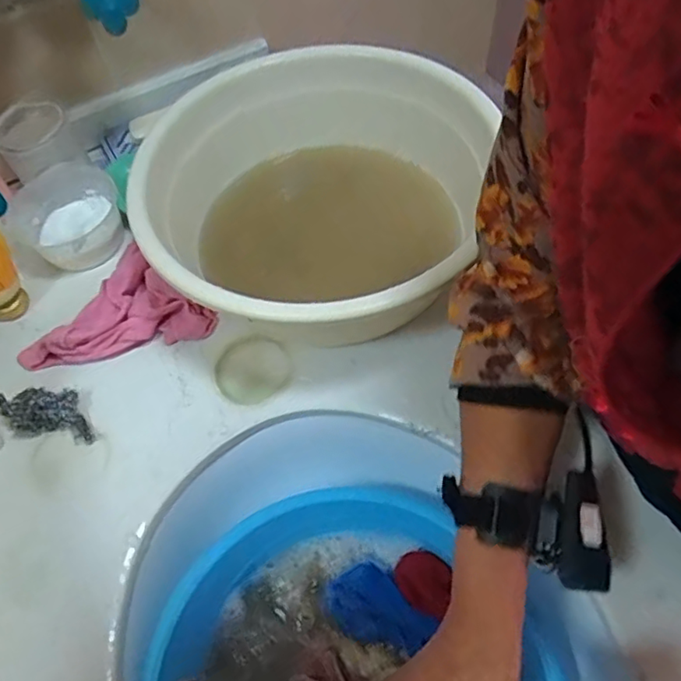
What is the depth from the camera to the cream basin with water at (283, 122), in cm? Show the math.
Opposite edges: (127, 194), (479, 194)
Real size across the view: about 34.6 cm
Size in pixels = 479 - 127 = 352 px
Focal length: about 590 px
Depth = focal length * real size / size in pixels = 590 * 34.6 / 352 = 58.0 cm
